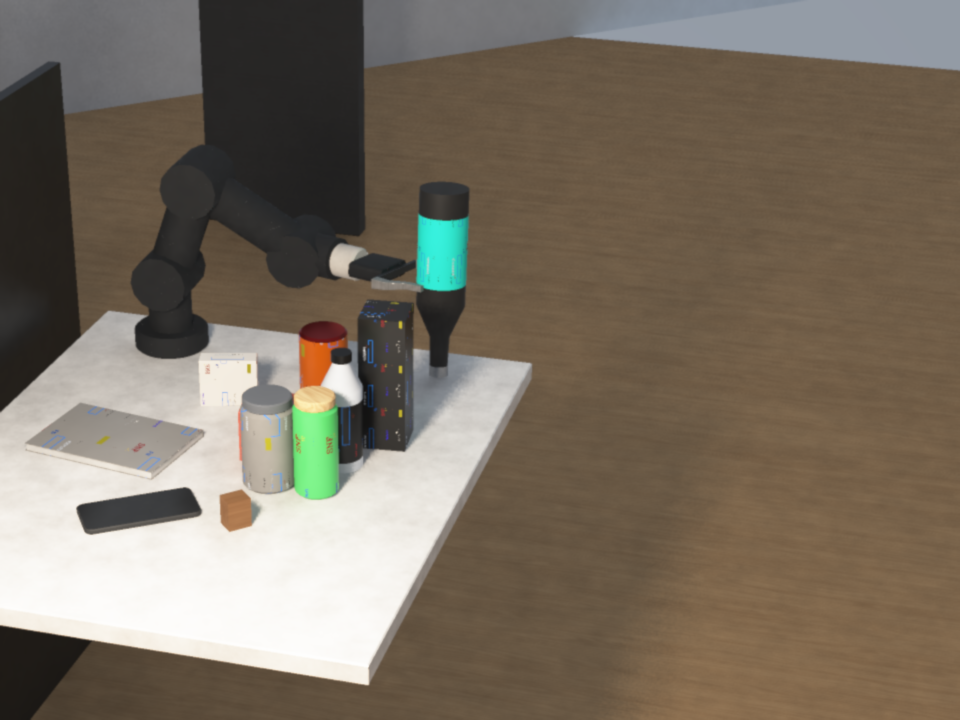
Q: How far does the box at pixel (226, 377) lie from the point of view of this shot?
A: Approx. 297 centimeters.
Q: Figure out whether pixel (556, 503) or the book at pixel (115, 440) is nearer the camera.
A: The book at pixel (115, 440).
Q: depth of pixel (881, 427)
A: Approx. 438 centimeters.
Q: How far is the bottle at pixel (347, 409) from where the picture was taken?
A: Approx. 276 centimeters.
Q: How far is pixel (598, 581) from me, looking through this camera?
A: Approx. 377 centimeters.
